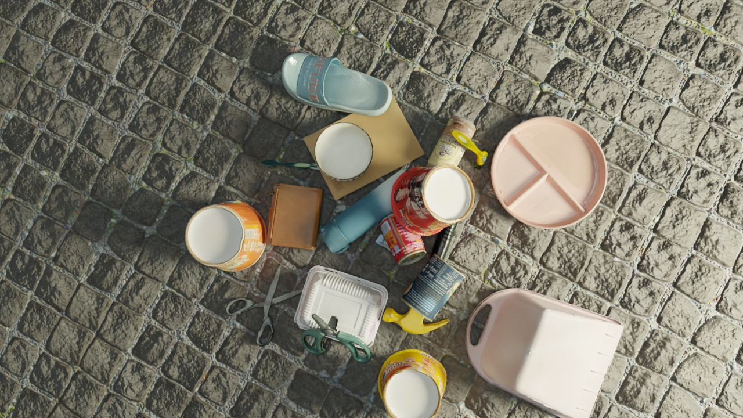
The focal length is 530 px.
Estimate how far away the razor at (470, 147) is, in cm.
105.6
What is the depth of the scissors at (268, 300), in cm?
111.6
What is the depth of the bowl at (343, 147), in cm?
107.2
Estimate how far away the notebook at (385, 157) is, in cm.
111.2
